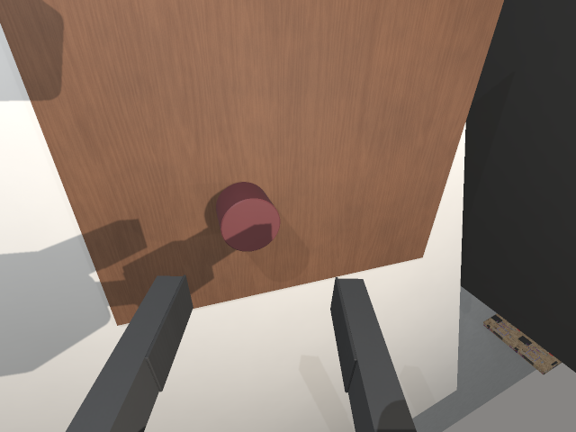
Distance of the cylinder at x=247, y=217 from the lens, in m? 0.205 meters.
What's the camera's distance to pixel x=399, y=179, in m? 0.291 meters.
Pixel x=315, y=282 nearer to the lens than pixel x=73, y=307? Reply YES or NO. NO.
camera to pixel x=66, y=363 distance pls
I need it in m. 0.257 meters.
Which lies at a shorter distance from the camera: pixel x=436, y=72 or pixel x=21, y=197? Pixel x=21, y=197.
